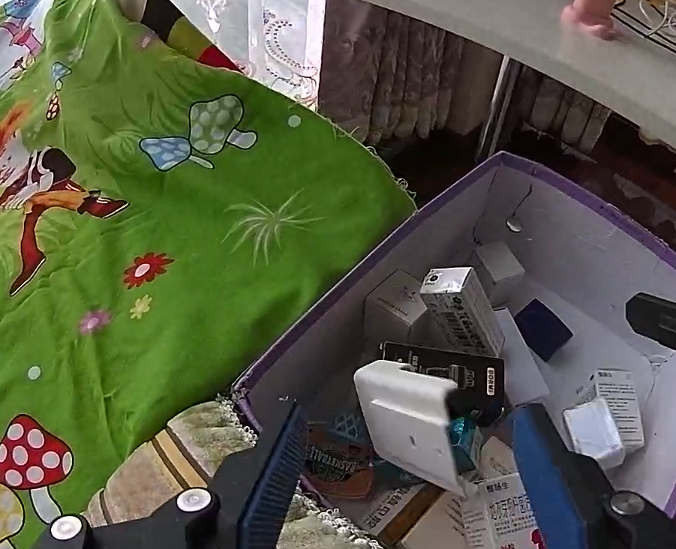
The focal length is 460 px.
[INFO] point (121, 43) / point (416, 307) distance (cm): 35
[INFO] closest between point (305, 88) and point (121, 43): point (121, 43)
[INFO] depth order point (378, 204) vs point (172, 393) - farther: point (378, 204)
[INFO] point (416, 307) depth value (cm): 31
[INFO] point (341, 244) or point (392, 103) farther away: point (392, 103)
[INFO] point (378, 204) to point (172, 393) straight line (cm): 19
